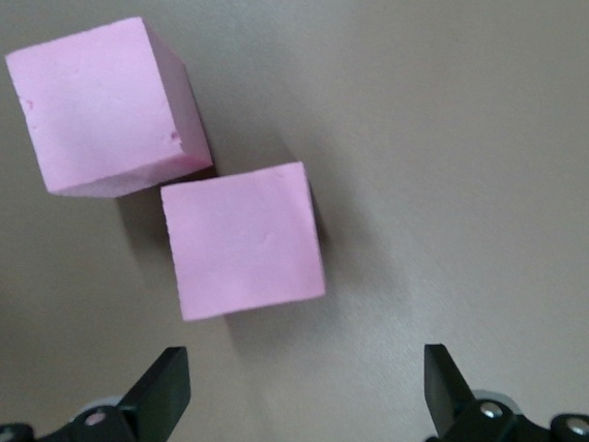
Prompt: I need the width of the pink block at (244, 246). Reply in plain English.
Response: Close to 0.062 meters.

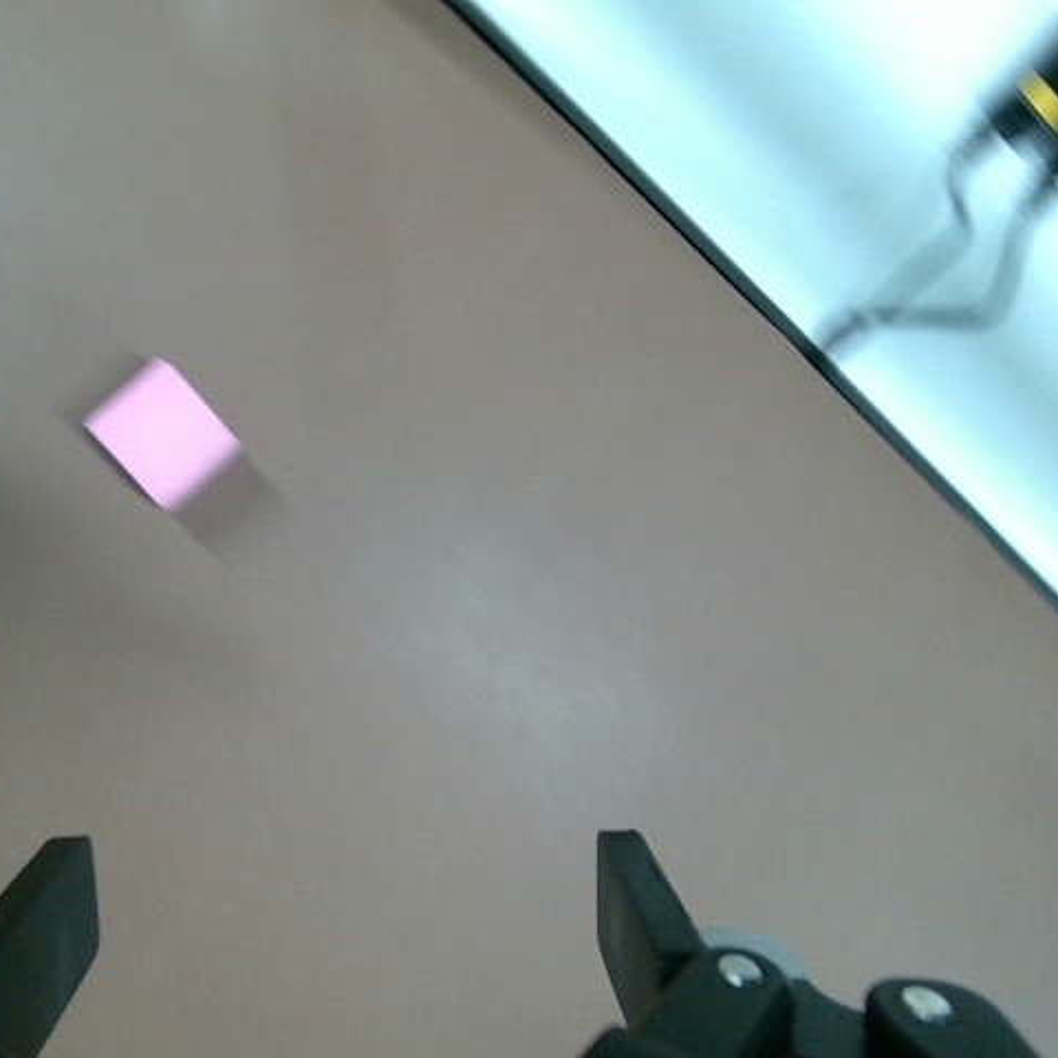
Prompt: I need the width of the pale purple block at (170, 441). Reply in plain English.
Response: Close to 0.072 meters.

